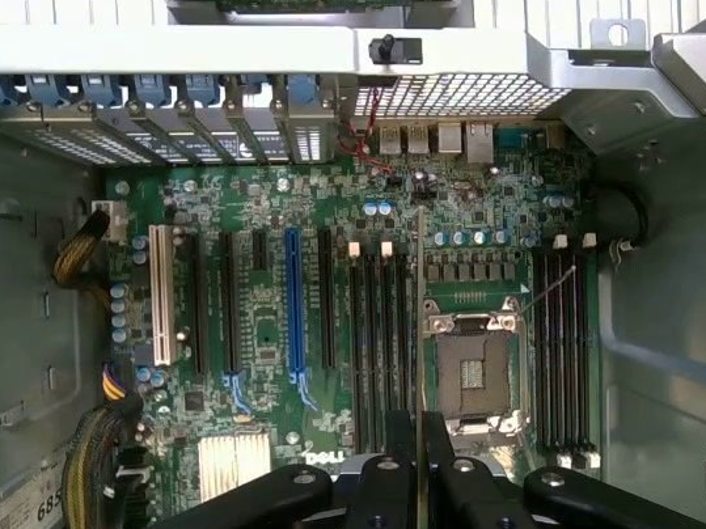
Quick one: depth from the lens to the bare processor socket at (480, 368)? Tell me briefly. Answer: Somewhere near 0.343 meters.
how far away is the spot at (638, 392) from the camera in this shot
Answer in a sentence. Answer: It's roughly 0.308 meters from the lens.
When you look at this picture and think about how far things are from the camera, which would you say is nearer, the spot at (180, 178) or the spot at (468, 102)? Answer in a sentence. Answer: I'd say the spot at (468, 102).
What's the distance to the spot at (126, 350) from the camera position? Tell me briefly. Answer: 0.330 meters from the camera.
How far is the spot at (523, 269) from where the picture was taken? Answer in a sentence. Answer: The camera is 0.346 meters from the spot at (523, 269).
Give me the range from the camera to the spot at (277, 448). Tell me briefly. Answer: 0.337 meters, roughly.
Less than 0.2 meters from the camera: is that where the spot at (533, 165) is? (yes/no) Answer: No.
